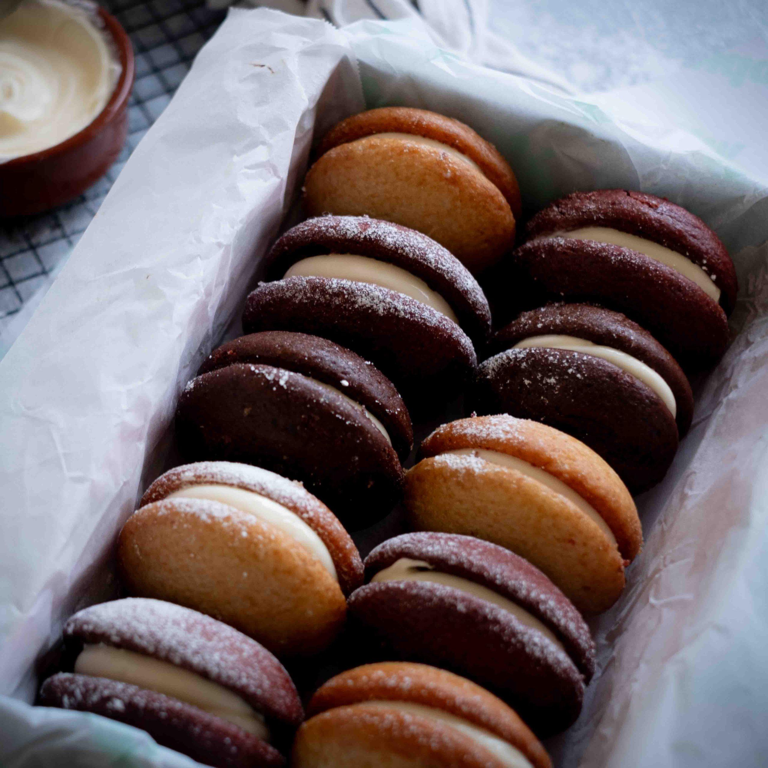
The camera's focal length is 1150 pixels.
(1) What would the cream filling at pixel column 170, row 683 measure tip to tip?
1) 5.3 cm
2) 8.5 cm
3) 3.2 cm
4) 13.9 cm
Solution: 1
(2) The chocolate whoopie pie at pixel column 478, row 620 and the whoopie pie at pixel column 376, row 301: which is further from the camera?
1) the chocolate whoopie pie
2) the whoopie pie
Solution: 2
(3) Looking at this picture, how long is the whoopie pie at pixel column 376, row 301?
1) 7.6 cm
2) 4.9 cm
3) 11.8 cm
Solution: 1
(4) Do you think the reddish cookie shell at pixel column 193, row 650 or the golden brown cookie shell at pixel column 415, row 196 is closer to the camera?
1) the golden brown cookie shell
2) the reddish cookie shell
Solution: 2
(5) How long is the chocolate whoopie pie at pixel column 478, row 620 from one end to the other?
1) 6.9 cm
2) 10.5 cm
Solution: 1
